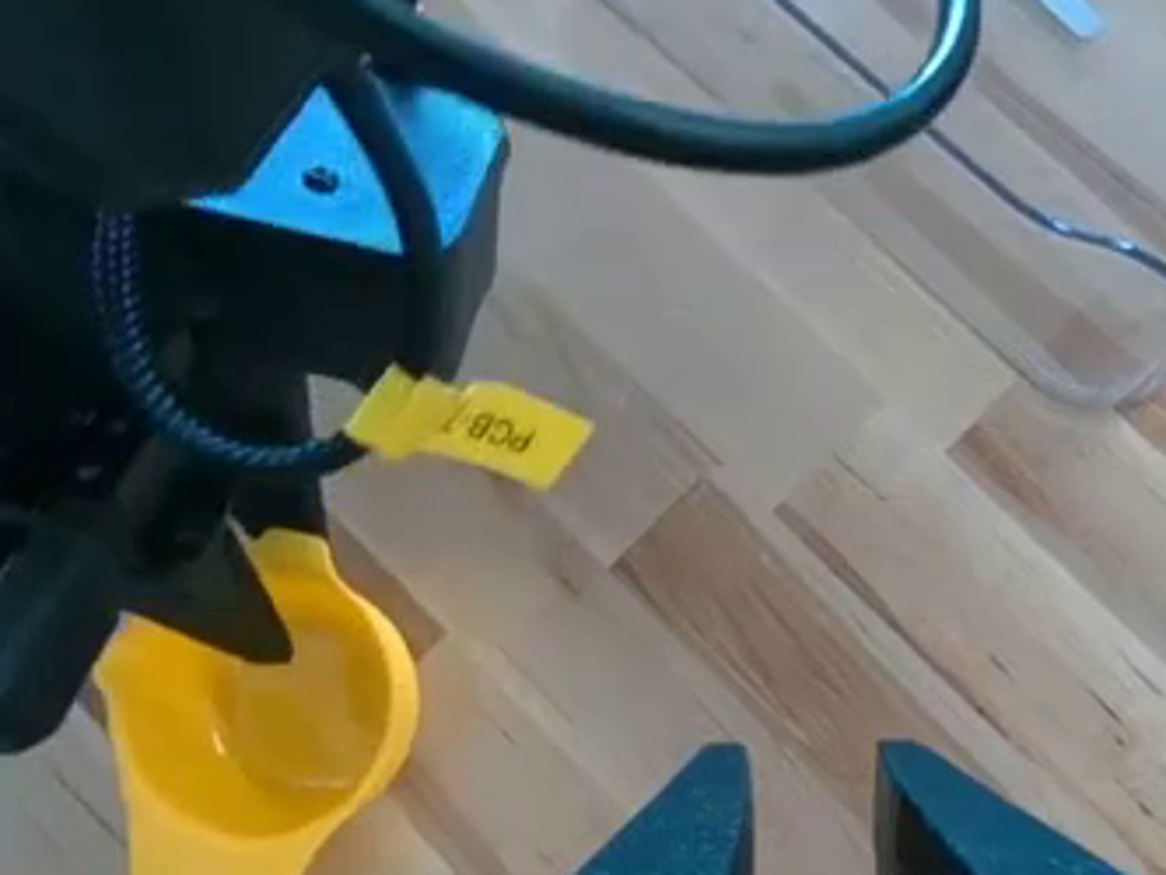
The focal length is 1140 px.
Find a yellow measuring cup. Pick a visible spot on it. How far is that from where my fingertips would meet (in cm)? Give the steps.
Where the fingertips would meet: at (823, 789), depth: about 10.9 cm
Yellow measuring cup: at (260, 747), depth: about 31.3 cm
Forward = object depth - fingertip depth = 31.3 - 10.9 = 20.4 cm
Right of the fingertips: about -13.6 cm
Down from the fingertips: about 2.3 cm
Straight-line distance = sqrt(forward^2 + right^2 + down^2) = sqrt(20.4^2 + (-13.6)^2 + 2.3^2) = 24.6 cm
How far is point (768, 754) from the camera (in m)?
0.314
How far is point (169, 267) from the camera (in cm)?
19.0
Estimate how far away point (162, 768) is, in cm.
28.3
